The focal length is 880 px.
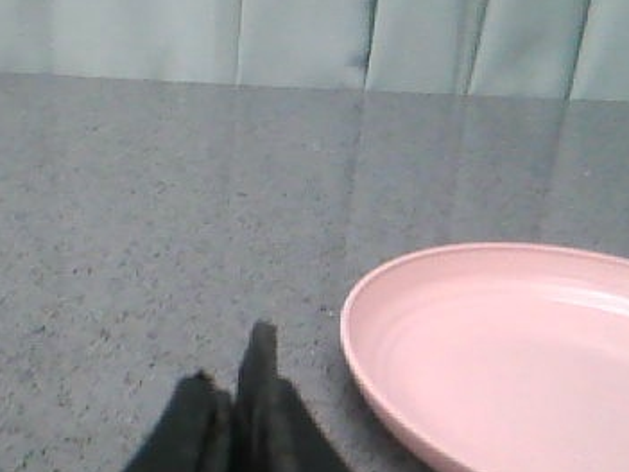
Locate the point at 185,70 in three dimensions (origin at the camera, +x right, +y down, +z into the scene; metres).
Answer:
(-0.111, -0.142, 0.758)

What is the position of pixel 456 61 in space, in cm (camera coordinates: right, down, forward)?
(12.4, -15.3, 79.3)

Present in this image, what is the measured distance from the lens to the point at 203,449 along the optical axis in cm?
9.4

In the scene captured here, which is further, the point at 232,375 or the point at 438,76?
the point at 438,76

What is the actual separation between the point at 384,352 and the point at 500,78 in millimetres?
491

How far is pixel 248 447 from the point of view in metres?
0.104

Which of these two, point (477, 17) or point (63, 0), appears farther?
point (477, 17)

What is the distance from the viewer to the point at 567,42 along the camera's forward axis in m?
0.811

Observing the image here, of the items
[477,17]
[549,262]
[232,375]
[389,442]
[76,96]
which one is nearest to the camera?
[389,442]

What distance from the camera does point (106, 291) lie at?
0.416m

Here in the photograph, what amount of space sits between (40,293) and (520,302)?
22.7cm

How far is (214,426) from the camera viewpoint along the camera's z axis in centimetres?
10.2

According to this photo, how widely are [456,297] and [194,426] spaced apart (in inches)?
13.24

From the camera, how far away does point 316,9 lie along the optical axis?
2.461ft

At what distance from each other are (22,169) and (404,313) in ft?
0.902

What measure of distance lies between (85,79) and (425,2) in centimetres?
29.7

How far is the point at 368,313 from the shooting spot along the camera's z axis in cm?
38.7

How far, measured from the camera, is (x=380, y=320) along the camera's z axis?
15.55 inches

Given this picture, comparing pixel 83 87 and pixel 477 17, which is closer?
pixel 83 87

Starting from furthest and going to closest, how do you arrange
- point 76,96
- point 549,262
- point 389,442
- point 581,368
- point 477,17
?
point 477,17 > point 76,96 > point 549,262 > point 581,368 > point 389,442

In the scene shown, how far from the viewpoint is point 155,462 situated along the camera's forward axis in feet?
0.290

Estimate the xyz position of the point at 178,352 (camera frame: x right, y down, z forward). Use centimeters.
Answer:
(-5.8, 5.0, 37.4)

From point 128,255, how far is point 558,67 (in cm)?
50.9
